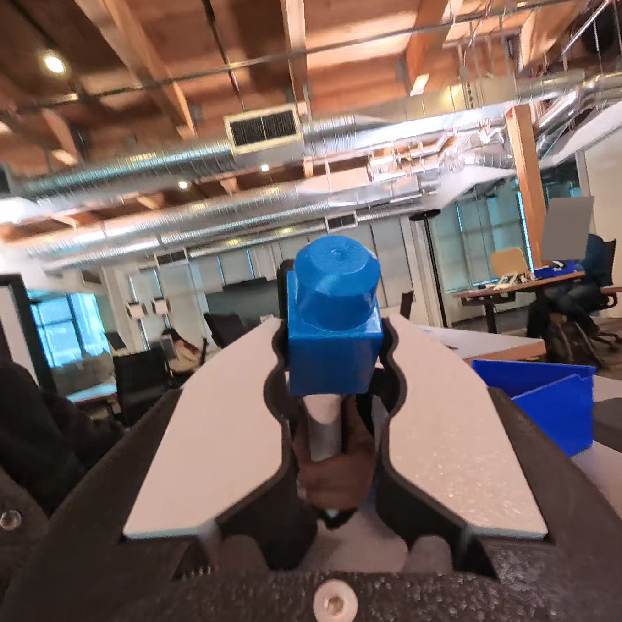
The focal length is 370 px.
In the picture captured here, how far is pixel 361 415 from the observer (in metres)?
0.24

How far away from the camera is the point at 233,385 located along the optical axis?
0.09 meters

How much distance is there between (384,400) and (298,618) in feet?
0.21

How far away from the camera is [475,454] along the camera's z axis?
0.07 m

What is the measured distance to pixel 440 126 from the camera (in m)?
3.99

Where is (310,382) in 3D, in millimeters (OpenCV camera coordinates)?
(0, 28, 134)

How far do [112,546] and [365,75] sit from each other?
4.85 m

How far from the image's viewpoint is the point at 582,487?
0.06 metres

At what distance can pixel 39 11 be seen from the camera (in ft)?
9.51

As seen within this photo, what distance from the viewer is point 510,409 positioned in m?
0.08

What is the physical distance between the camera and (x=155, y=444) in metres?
0.08

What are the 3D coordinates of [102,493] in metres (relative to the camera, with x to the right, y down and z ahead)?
(-0.038, 0.034, 0.067)

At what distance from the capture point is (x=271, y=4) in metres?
3.18

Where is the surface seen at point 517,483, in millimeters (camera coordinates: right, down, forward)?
(39, 33, 64)
